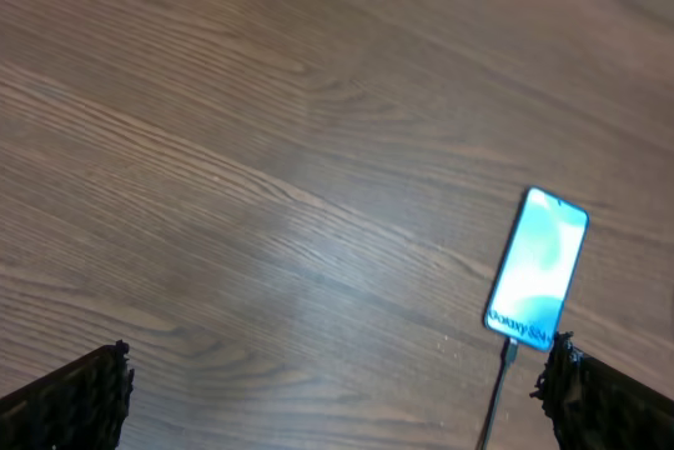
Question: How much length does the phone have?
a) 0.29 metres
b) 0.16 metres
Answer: b) 0.16 metres

